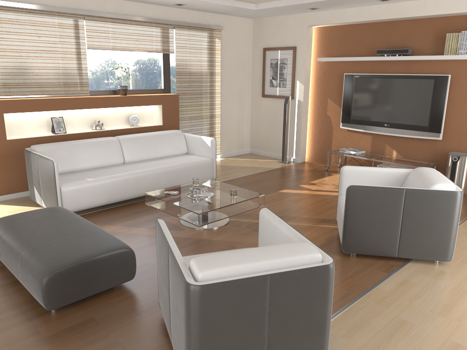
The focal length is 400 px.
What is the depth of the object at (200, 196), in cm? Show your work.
Endpoints: (193, 197), (208, 196)
True size ≈ 15.2 cm
Size in pixels = √((208 − 193)² + (197 − 196)²) = 15 px
Distance = focal length × true size ÷ size in pixels = 400 × 15.2 ÷ 15 = 405.3 cm
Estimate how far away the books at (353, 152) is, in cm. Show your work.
Endpoints: (339, 149), (365, 153)
True size ≈ 40.9 cm
Size in pixels = √((365 − 339)² + (153 − 149)²) = 26 px
Distance = focal length × true size ÷ size in pixels = 400 × 40.9 ÷ 26 = 629.2 cm
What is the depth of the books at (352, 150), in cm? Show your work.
Endpoints: (339, 149), (365, 152)
True size ≈ 41.5 cm
Size in pixels = √((365 − 339)² + (152 − 149)²) = 26 px
Distance = focal length × true size ÷ size in pixels = 400 × 41.5 ÷ 26 = 638.5 cm
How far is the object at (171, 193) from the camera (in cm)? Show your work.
Endpoints: (164, 192), (179, 193)
True size ≈ 15.5 cm
Size in pixels = √((179 − 164)² + (193 − 192)²) = 15 px
Distance = focal length × true size ÷ size in pixels = 400 × 15.5 ÷ 15 = 413.3 cm
